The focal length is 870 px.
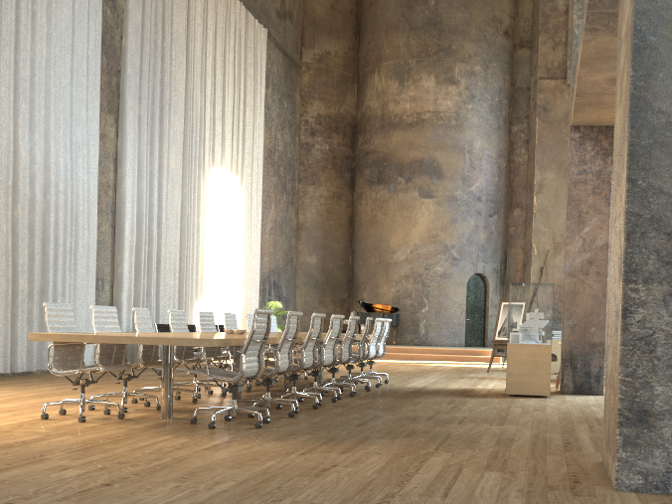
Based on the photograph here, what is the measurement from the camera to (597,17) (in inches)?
327

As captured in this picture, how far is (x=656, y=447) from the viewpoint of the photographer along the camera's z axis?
4757mm

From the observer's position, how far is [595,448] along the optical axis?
6.53m

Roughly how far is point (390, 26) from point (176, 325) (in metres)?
19.1

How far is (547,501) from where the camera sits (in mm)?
4447

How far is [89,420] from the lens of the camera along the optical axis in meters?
7.69

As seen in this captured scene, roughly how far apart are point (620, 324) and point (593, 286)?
7.71 meters

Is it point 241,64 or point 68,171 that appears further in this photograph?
point 241,64

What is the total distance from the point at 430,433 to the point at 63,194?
29.6ft

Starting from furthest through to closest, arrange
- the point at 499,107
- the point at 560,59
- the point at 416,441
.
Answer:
the point at 499,107, the point at 560,59, the point at 416,441

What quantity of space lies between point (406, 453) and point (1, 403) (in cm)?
494

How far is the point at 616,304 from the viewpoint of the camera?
17.1 feet

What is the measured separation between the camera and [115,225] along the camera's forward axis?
641 inches

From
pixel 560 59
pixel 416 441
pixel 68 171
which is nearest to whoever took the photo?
pixel 416 441

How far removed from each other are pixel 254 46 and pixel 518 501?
20.2 meters

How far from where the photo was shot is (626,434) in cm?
480

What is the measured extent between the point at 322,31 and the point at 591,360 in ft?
61.3

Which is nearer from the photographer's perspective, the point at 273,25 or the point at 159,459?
the point at 159,459

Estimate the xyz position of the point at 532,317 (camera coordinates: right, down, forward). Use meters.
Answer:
(5.63, 1.87, 24.69)

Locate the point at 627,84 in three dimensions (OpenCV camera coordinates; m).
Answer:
(1.70, -0.97, 5.11)

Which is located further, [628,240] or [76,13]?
[76,13]

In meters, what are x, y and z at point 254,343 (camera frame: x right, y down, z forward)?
(-0.70, 0.80, 7.61)

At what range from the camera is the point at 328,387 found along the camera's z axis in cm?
1037
